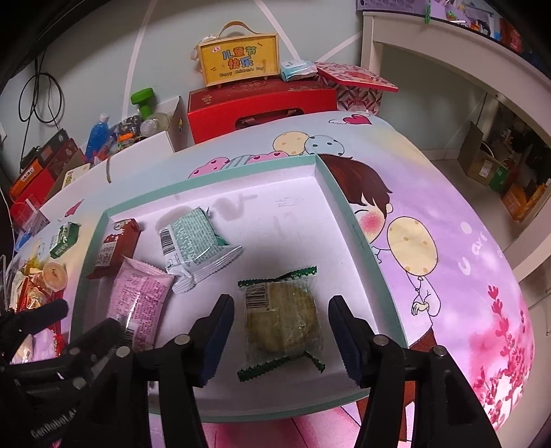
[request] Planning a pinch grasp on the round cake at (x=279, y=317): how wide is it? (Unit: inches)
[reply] 1.9 inches.
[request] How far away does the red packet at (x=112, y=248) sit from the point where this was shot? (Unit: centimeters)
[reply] 17.9 centimeters.
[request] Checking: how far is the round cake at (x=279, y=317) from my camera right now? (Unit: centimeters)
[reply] 13.4 centimeters.
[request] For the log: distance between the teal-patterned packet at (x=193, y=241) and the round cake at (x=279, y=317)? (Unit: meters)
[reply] 0.096 meters.
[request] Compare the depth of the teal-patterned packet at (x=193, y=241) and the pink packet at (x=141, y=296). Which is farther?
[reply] The teal-patterned packet.
